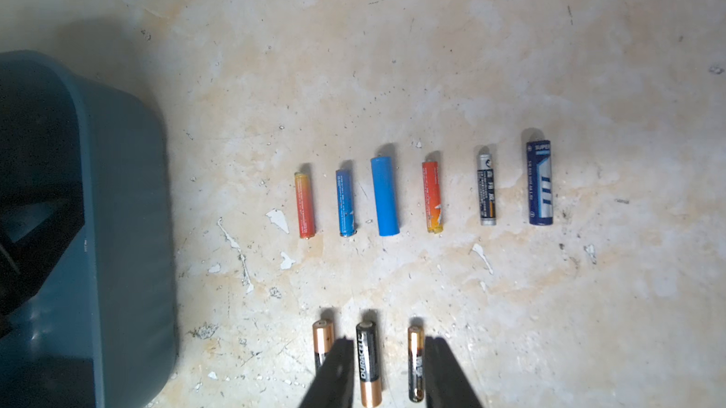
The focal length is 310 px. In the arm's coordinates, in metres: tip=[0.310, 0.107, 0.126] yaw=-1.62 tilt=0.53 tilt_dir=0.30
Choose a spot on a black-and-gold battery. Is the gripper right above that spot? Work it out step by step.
Black-and-gold battery: pixel (367, 338)
Going straight down, the gripper lands at: (410, 265)
Error right in the image ≈ -0.027 m
Error up in the image ≈ -0.043 m
Image right, in the arm's axes = (cos(yaw), sin(yaw)) = (cos(-1.62), sin(-1.62)) = (-0.049, -0.999)
Image up, in the arm's axes = (-sin(yaw), cos(yaw)) = (0.999, -0.049)
Move = error right × image right + error up × image up = -0.027 × (-0.049, -0.999) + (-0.043) × (0.999, -0.049) = (-0.042, 0.029) m
New position = tip + move = (0.310, 0.107) + (-0.042, 0.029) = (0.268, 0.136) m
Distance to move = √((-0.042)² + 0.029²) = 0.051 m
Lined up (within 0.02 m)? 0.051 ≥ 0.02, so no
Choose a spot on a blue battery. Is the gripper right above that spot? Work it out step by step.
Blue battery: pixel (382, 164)
Going straight down, the gripper lands at: (410, 265)
Error right in the image ≈ -0.017 m
Error up in the image ≈ 0.062 m
Image right, in the arm's axes = (cos(yaw), sin(yaw)) = (cos(-1.62), sin(-1.62)) = (-0.049, -0.999)
Image up, in the arm's axes = (-sin(yaw), cos(yaw)) = (0.999, -0.049)
Move = error right × image right + error up × image up = -0.017 × (-0.049, -0.999) + 0.062 × (0.999, -0.049) = (0.063, 0.014) m
New position = tip + move = (0.310, 0.107) + (0.063, 0.014) = (0.373, 0.121) m
Distance to move = √(0.063² + 0.014²) = 0.065 m
Lined up (within 0.02 m)? 0.065 ≥ 0.02, so no
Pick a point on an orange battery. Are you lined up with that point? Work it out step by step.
Orange battery: pixel (429, 168)
Going straight down, the gripper lands at: (410, 265)
Error right in the image ≈ 0.012 m
Error up in the image ≈ 0.061 m
Image right, in the arm's axes = (cos(yaw), sin(yaw)) = (cos(-1.62), sin(-1.62)) = (-0.049, -0.999)
Image up, in the arm's axes = (-sin(yaw), cos(yaw)) = (0.999, -0.049)
Move = error right × image right + error up × image up = 0.012 × (-0.049, -0.999) + 0.061 × (0.999, -0.049) = (0.060, -0.015) m
New position = tip + move = (0.310, 0.107) + (0.060, -0.015) = (0.370, 0.092) m
Distance to move = √(0.060² + (-0.015)²) = 0.062 m
Lined up (within 0.02 m)? 0.062 ≥ 0.02, so no
